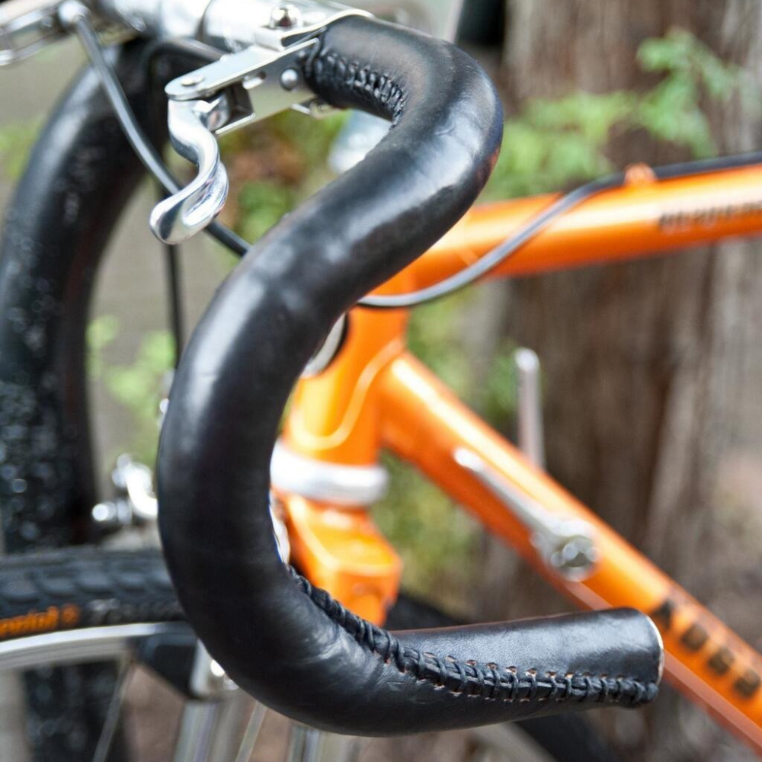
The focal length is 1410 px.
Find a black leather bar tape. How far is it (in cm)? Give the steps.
Position in the image: (259, 386)
Edge pixels: (328, 29), (376, 733)
Size in the image = √((376 - 328)² + (733 - 29)²) = 706 px
Actual size ≈ 19.8 cm
Depth = focal length · actual size / size in the image = 1410 · 19.8 / 706 = 39.5 cm
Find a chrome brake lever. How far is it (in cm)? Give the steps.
Position in the image: (208, 176)
Edge pixels: (182, 240), (205, 101)
Size in the image = √((205 - 182)² + (240 - 101)²) = 141 px
Actual size ≈ 4.2 cm
Depth = focal length · actual size / size in the image = 1410 · 4.2 / 141 = 42.0 cm
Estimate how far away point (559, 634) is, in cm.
43.3
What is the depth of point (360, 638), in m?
0.407
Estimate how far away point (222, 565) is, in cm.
38.2
